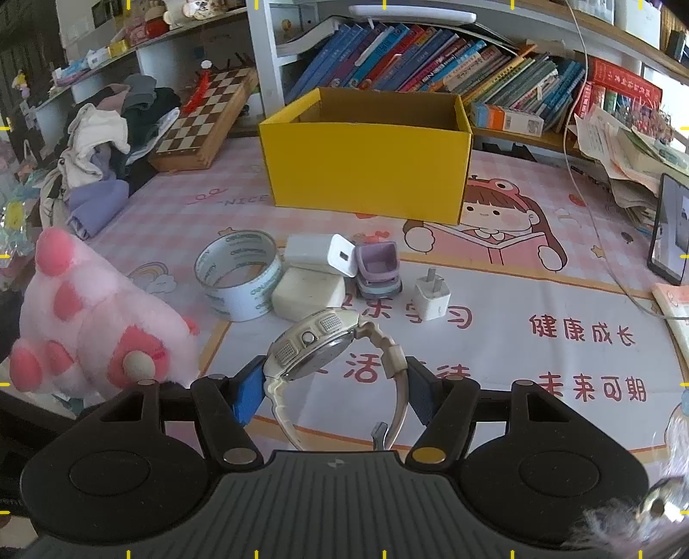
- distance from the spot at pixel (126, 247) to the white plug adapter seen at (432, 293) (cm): 40.9
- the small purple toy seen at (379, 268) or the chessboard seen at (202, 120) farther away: chessboard
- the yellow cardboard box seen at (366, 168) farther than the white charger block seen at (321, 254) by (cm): 8.8
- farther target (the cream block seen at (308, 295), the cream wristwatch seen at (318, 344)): cream block
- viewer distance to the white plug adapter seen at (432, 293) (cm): 25.6
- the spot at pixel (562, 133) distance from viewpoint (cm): 50.1
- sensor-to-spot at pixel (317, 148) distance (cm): 33.6
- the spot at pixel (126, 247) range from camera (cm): 39.5
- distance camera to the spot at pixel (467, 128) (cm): 29.8
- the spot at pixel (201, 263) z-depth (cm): 29.3
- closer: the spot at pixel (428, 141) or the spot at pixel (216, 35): spot at pixel (428, 141)
